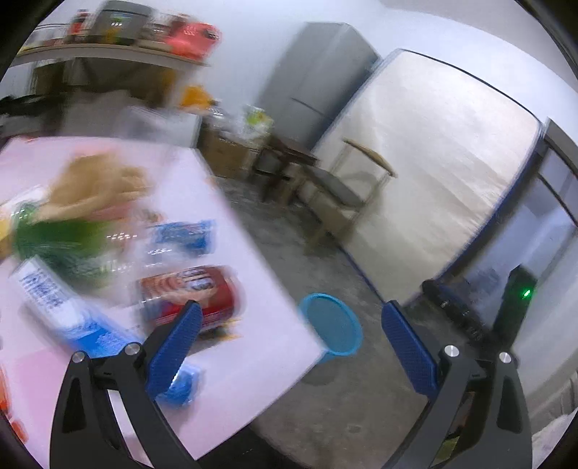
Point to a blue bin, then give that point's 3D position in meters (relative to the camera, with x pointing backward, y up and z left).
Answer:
(332, 324), at (-0.794, -0.312, -0.166)

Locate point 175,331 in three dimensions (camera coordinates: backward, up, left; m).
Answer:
(-0.076, -0.036, 0.046)

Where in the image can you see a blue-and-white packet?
(61,307)

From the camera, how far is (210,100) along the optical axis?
154.8cm

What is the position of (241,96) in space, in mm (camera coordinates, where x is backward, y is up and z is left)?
(-1802, 1444, 465)

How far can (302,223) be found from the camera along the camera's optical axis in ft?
5.273

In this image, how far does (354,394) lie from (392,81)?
83.77 inches

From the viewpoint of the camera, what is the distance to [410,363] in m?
0.070

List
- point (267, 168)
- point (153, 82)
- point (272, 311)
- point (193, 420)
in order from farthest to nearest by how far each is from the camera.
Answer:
point (267, 168), point (153, 82), point (272, 311), point (193, 420)

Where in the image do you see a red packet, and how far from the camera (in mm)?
(191, 292), 183 mm

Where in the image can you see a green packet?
(58, 245)

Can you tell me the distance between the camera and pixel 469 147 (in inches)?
38.23

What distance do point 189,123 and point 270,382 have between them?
173.6 cm

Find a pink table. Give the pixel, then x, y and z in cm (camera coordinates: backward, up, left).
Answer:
(231, 360), at (-21.0, -12.7, 6.2)

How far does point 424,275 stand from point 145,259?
1413 mm

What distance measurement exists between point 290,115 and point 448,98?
1.278 metres

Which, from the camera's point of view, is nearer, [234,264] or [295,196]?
[234,264]

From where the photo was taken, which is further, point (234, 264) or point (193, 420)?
point (234, 264)

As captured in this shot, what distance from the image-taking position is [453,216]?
3.495 ft

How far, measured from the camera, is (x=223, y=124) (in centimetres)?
144.0

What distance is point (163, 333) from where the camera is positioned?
0.073m

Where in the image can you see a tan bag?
(97, 184)

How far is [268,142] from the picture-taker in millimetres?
1481
